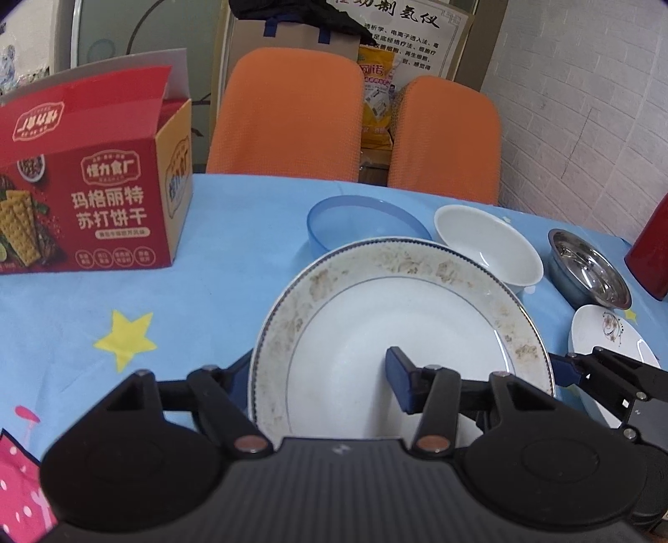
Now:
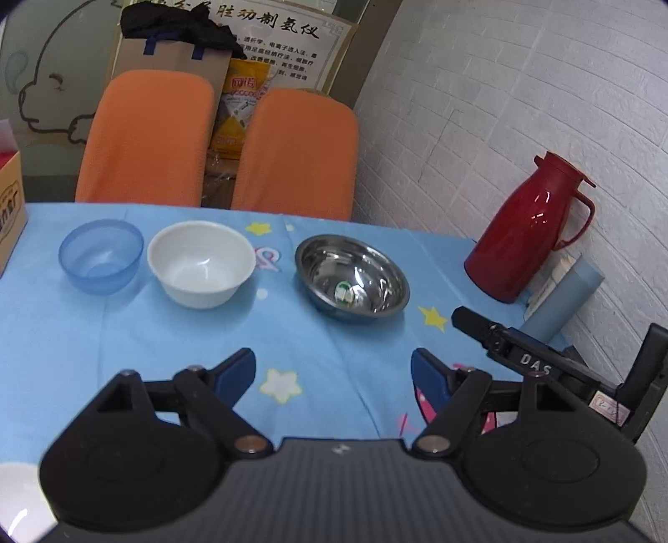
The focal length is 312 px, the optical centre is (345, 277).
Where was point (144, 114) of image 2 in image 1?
[287, 93]
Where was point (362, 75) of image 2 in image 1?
[482, 67]
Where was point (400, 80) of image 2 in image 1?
[527, 74]
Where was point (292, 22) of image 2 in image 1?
[411, 10]
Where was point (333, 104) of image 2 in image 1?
[477, 95]
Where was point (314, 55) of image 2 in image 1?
[436, 45]
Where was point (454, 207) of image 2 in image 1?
[600, 205]
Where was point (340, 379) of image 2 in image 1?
hidden
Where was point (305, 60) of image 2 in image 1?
[428, 50]
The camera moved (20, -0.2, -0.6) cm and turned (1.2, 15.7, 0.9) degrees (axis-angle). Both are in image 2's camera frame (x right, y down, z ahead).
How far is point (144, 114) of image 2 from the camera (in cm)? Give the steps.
In image 1: (287, 93)
Lens distortion: too large to triangulate
Estimated depth ≈ 58.4 cm
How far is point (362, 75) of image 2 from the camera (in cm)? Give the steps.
In image 1: (482, 67)
Lens distortion: too large to triangulate
Estimated depth ≈ 114.6 cm
